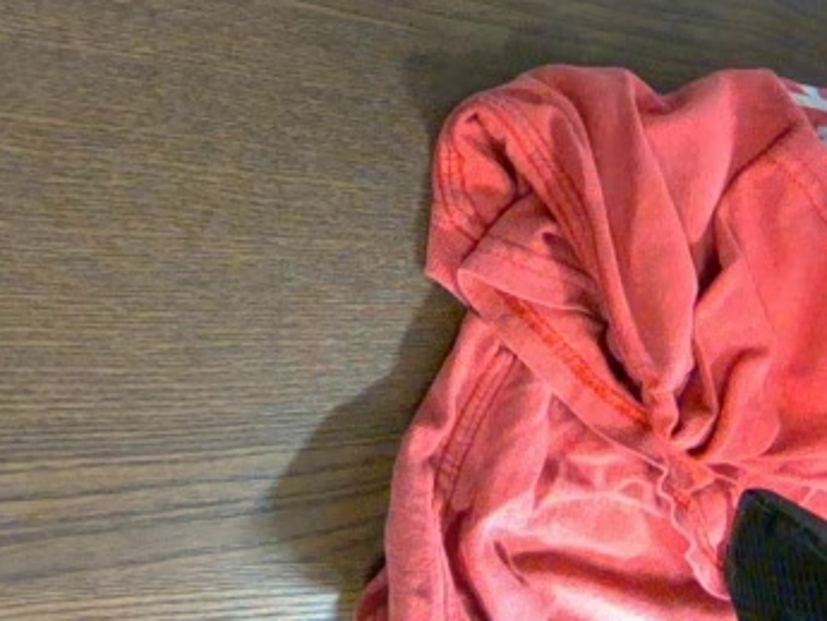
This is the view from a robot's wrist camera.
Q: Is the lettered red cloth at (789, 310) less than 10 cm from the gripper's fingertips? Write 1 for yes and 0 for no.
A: 0
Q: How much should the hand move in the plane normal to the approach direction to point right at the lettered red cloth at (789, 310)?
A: right by 16.0 cm, down by 6.9 cm
